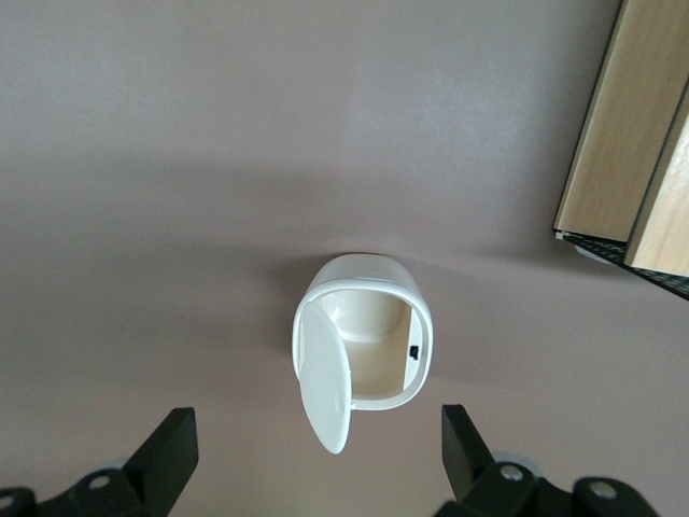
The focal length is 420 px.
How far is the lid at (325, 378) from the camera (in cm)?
35.4
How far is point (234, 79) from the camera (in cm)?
46.3
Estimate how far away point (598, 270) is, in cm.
49.4
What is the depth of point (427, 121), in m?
0.462
